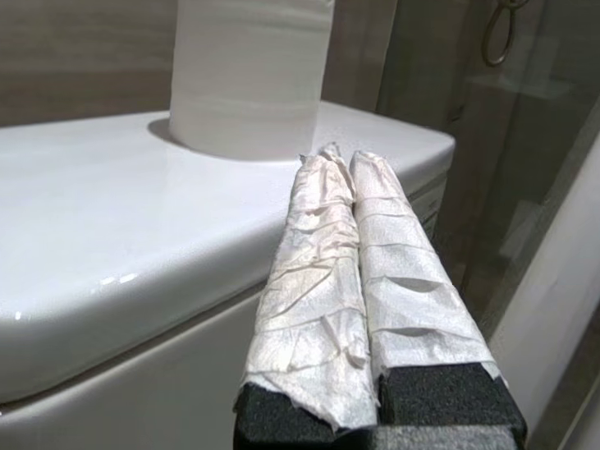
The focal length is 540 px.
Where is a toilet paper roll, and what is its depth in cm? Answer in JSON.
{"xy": [249, 60], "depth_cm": 28.6}
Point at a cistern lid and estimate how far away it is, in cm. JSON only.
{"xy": [56, 219], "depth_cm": 19.0}
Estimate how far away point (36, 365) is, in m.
0.143
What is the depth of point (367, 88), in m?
0.802
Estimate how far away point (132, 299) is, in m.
0.165
